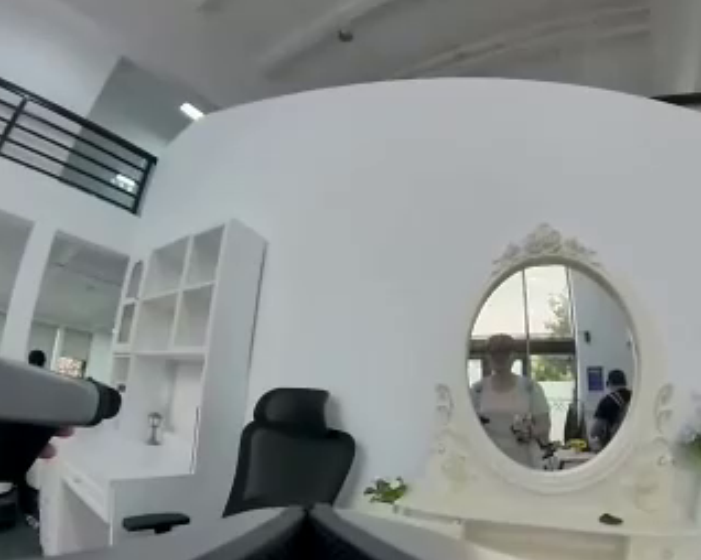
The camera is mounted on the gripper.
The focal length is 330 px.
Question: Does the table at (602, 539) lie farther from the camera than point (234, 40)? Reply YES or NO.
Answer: NO

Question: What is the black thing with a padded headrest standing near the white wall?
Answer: It is a black office chair.

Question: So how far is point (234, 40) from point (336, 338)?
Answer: 5.03 m

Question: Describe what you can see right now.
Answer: I see a bright room with a curved white wall, a white desk with shelves, a black office chair, and an ornate oval mirror reflecting two people, with a black railing on an upper level.

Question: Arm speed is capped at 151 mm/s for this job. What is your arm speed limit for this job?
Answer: My arm speed limit is 151 mm/s.

